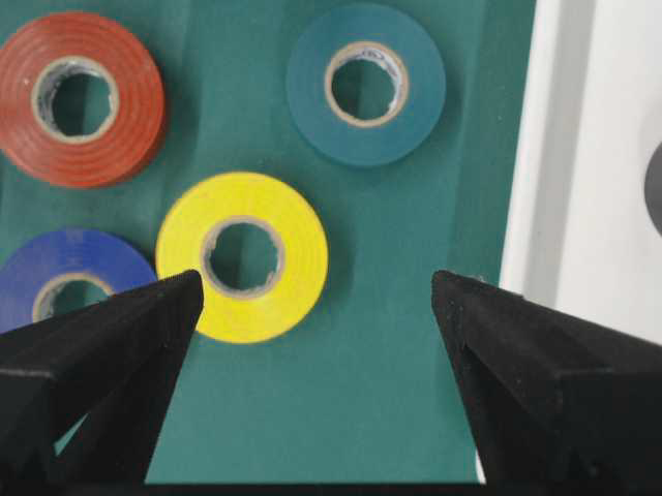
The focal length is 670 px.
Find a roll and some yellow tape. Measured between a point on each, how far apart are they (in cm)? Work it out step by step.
Roll: pixel (56, 47), depth ≈ 27.9 cm
Yellow tape: pixel (256, 315), depth ≈ 29.2 cm
Difference in the image plane ≈ 13.9 cm
Depth difference = 29.2 − 27.9 = 1.3 cm
Distance = √(difference in the image plane² + depth difference²) = √(13.9² + 1.3²) = 14.0 cm
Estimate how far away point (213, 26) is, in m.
0.30
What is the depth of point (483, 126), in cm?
31.0
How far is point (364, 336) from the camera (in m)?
0.31
